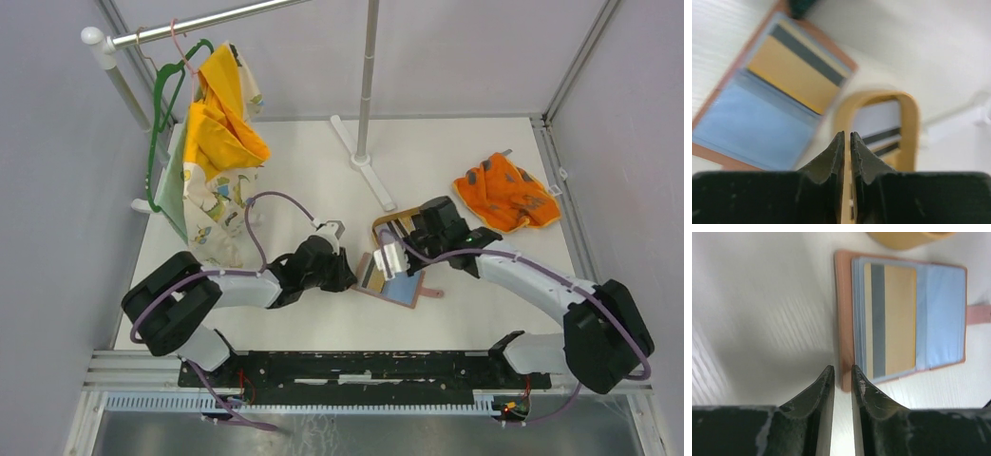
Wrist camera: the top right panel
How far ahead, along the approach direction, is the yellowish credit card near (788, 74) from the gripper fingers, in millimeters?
69 mm
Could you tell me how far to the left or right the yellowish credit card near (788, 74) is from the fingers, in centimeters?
Left: 5.7 cm
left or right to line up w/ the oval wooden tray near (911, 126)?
Right
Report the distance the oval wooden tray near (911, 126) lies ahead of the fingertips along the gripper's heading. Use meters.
0.065 m
